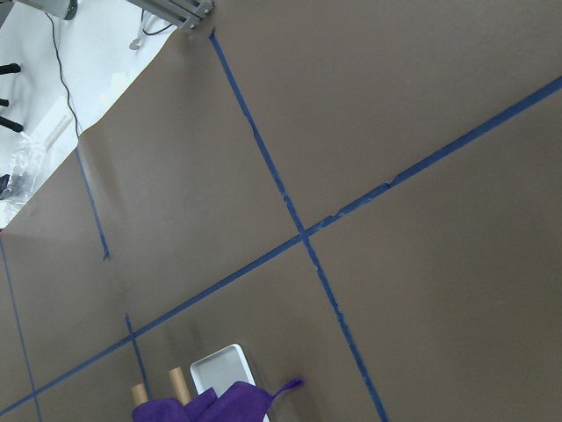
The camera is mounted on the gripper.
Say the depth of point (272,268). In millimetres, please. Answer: 557 millimetres, roughly.
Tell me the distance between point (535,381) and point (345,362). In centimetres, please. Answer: I'd say 19.9 centimetres.
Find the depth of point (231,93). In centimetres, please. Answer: Roughly 60.1 centimetres from the viewpoint.
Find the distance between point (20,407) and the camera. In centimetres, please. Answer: It's roughly 96.3 centimetres from the lens.
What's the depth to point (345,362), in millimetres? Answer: Point (345,362) sits about 496 millimetres away.
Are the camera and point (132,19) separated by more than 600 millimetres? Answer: Yes.
